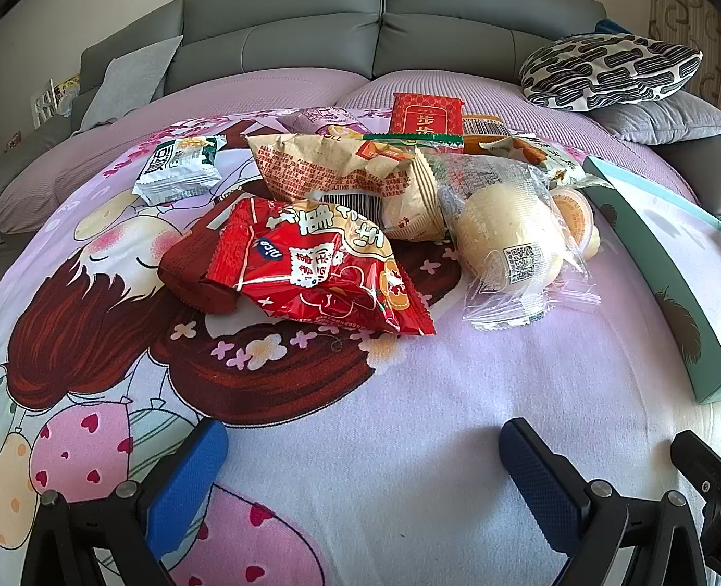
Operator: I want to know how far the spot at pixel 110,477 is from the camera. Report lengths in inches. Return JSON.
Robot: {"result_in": 3.1}
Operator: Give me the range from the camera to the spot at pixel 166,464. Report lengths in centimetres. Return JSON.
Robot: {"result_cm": 6.7}
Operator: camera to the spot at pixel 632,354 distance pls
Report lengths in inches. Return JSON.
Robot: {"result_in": 4.6}
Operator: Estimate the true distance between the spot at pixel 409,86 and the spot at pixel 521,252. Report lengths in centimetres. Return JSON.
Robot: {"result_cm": 50.8}
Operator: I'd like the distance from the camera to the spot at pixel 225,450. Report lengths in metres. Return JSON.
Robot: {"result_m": 0.092}
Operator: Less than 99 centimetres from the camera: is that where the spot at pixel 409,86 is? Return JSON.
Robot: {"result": true}
